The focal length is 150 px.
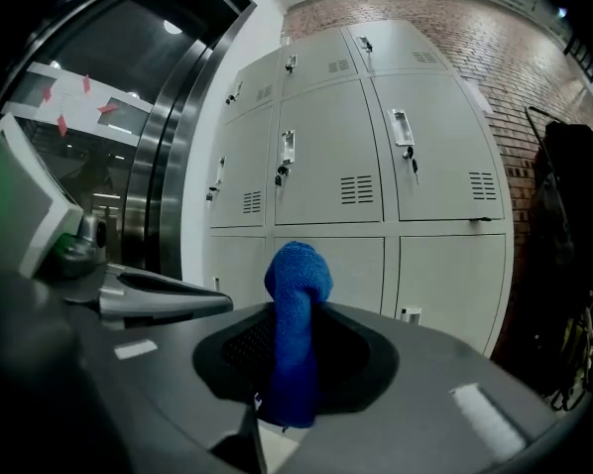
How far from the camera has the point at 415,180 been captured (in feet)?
0.80

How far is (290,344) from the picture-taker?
0.257 feet

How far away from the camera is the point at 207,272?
53.0cm

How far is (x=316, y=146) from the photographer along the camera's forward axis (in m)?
0.34

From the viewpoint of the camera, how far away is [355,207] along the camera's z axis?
30.0 cm

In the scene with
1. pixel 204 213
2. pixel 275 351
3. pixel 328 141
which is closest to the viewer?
pixel 275 351

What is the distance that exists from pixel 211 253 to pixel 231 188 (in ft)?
0.81

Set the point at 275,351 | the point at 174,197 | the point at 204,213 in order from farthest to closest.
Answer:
the point at 204,213, the point at 174,197, the point at 275,351

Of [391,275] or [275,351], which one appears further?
[391,275]

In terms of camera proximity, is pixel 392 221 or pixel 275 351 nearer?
pixel 275 351

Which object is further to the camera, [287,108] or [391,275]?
[287,108]

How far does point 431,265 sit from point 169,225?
0.72 m

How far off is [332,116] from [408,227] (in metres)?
0.33

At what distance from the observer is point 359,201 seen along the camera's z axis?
0.30 metres

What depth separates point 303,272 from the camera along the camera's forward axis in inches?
3.55

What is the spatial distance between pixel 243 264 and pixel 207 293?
0.34 m

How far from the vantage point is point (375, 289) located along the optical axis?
0.913ft

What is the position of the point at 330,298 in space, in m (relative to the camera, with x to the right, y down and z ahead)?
(0.076, 0.140, 0.320)

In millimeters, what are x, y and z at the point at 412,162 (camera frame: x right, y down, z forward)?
(242, -156, 244)

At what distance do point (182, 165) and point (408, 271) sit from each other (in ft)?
2.42

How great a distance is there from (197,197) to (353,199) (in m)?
0.57

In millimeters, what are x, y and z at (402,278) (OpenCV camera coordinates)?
(208, 84, 255)

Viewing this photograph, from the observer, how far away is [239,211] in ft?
1.48
